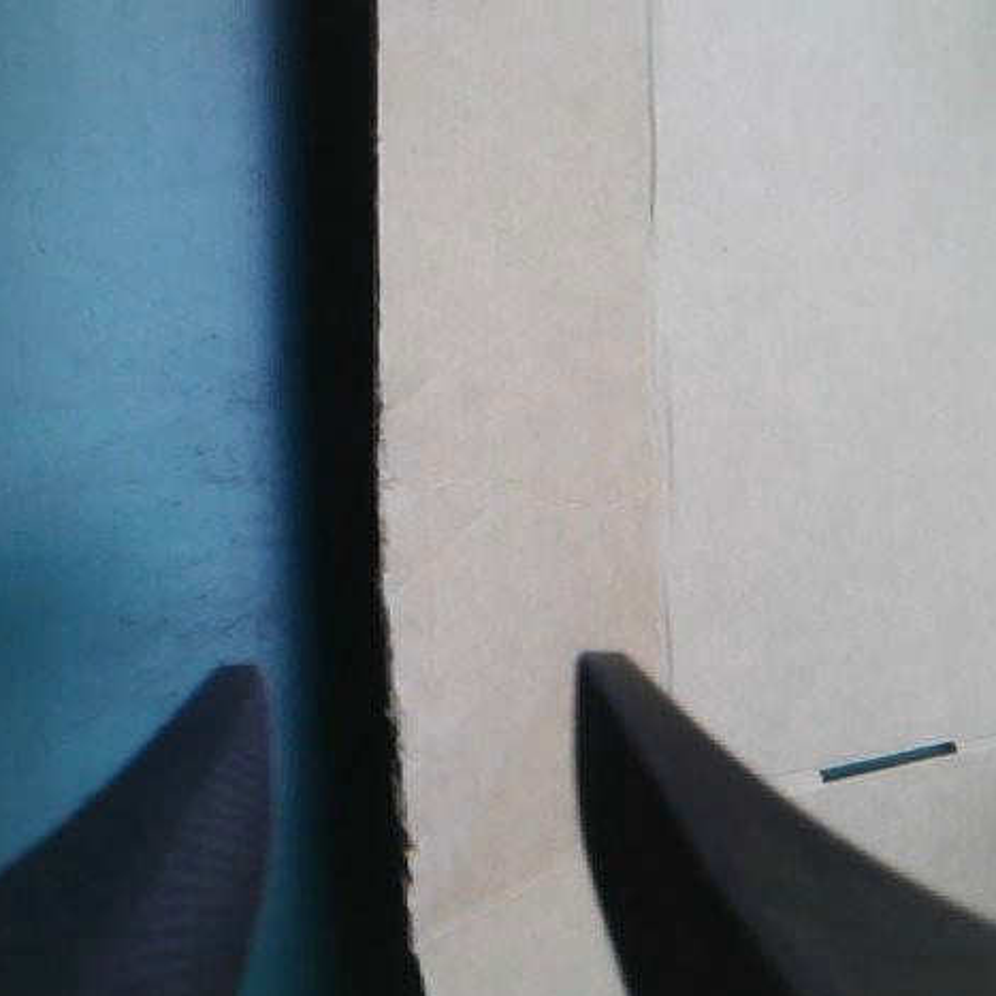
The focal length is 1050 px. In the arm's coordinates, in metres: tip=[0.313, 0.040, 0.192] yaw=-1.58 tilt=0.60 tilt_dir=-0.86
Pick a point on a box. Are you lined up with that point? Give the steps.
Box: pixel (805, 427)
Spot straight below the gripper: (169, 622)
Offset right in the picture: about 0.187 m
Offset up in the picture: about 0.041 m
Picture right, in the arm's axes = (cos(yaw), sin(yaw)) = (cos(-1.58), sin(-1.58)) = (-0.009, -1.000)
Picture up, in the arm's axes = (-sin(yaw), cos(yaw)) = (1.000, -0.009)
Move = offset right * picture right + offset up * picture up = 0.187 * (-0.009, -1.000) + 0.041 * (1.000, -0.009) = (0.039, -0.187) m
Target = tip + move = (0.313, 0.040) + (0.039, -0.187) = (0.352, -0.147) m
Length of the move = sqrt(0.039^2 + (-0.187)^2) = 0.191 m
Lined up (within 0.02 m)? 0.191 >= 0.02, so no
